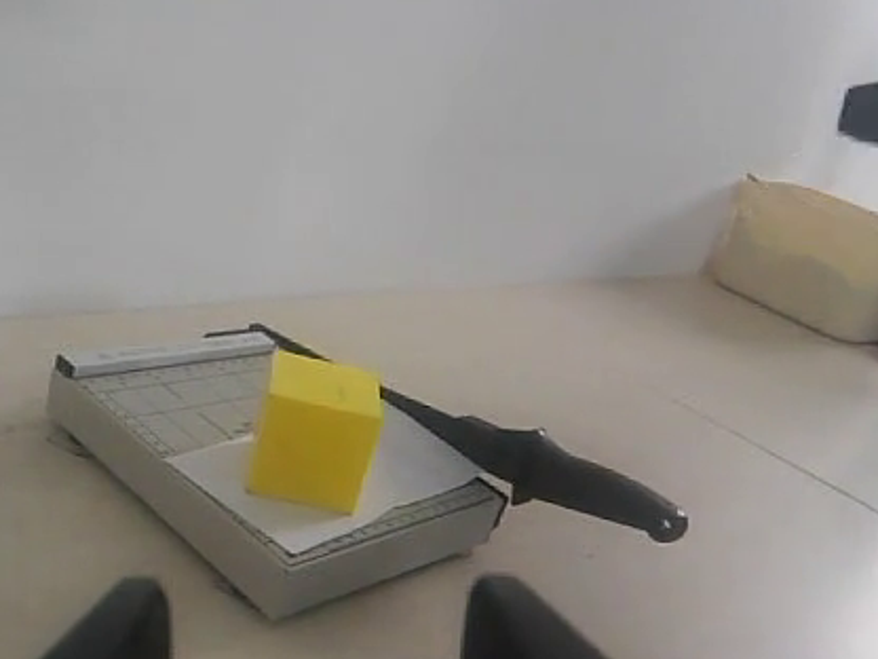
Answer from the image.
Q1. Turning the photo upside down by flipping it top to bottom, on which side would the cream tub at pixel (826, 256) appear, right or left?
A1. right

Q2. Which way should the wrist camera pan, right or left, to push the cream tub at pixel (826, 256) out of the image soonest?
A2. left

